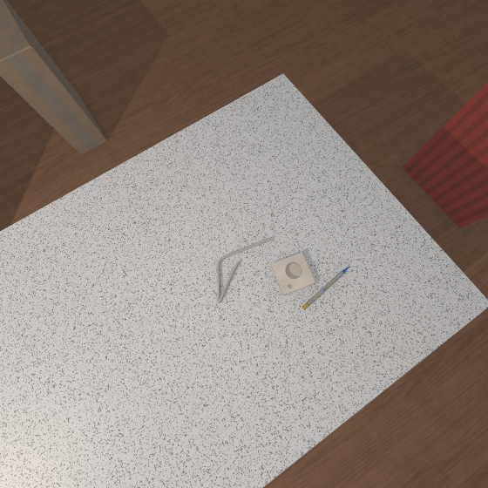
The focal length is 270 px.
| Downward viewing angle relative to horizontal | 74 deg |
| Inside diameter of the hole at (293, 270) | 36 mm |
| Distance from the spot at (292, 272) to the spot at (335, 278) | 91 mm |
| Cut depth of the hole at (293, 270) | 8 mm |
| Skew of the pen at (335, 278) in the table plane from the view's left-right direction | 40 deg |
